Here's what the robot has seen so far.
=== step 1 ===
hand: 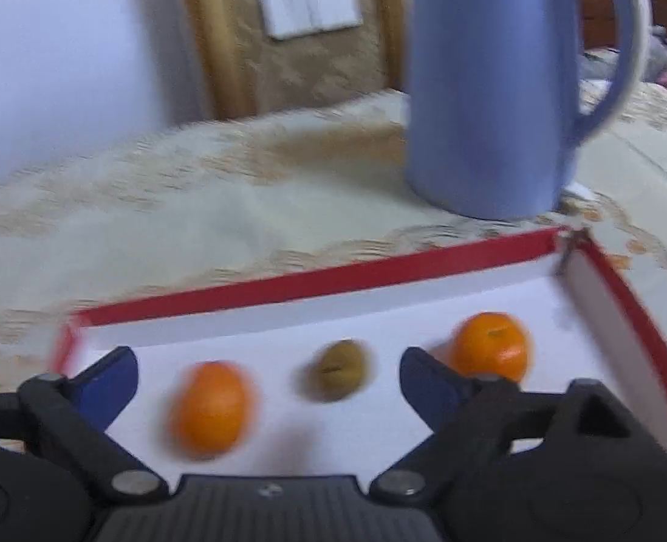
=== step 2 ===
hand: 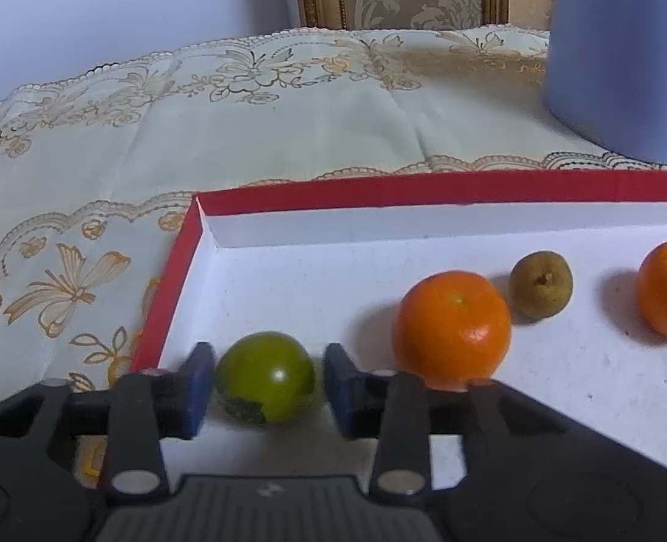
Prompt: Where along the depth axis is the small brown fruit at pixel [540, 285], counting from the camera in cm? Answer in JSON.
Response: {"answer_cm": 17.1}

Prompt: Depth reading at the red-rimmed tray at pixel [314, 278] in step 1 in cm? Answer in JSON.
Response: {"answer_cm": 25.7}

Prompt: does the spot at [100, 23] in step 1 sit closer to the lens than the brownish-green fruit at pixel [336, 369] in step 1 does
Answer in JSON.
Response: {"answer": false}

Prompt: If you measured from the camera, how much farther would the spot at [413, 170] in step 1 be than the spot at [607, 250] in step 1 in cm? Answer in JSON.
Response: {"answer_cm": 7.8}

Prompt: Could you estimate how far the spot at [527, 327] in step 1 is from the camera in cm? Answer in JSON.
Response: {"answer_cm": 25.0}

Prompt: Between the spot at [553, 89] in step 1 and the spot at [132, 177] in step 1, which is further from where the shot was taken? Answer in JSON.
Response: {"answer": "spot at [132, 177] in step 1"}

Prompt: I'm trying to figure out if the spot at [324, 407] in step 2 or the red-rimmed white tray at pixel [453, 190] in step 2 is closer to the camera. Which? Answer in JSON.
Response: {"answer": "spot at [324, 407] in step 2"}

